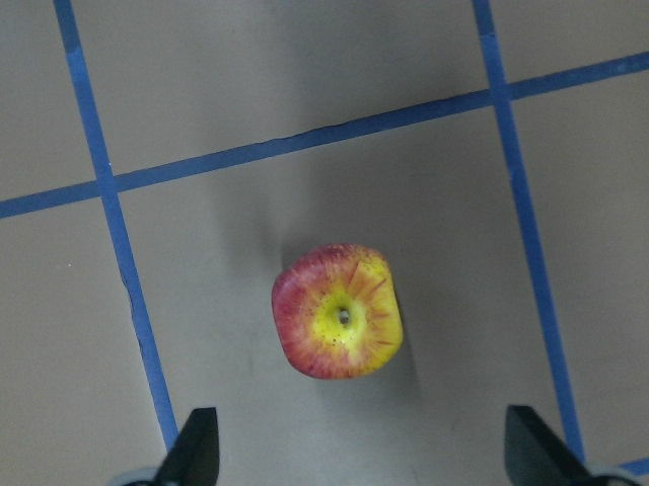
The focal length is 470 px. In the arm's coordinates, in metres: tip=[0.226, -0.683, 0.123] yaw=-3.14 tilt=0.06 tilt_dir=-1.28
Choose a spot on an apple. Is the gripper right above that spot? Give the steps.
Apple: pixel (339, 312)
Where the gripper would land: (355, 357)
Offset right in the image: about -0.007 m
Offset up in the image: about 0.021 m
Image right, in the arm's axes = (cos(yaw), sin(yaw)) = (cos(-3.14), sin(-3.14)) = (-1.000, -0.002)
Image up, in the arm's axes = (-sin(yaw), cos(yaw)) = (0.002, -1.000)
Move = offset right * image right + offset up * image up = -0.007 * (-1.000, -0.002) + 0.021 * (0.002, -1.000) = (0.007, -0.021) m
New position = tip + move = (0.226, -0.683) + (0.007, -0.021) = (0.233, -0.704) m
Distance to move = sqrt(0.007^2 + (-0.021)^2) = 0.022 m
Lined up (within 0.02 m)? 0.022 >= 0.02, so no
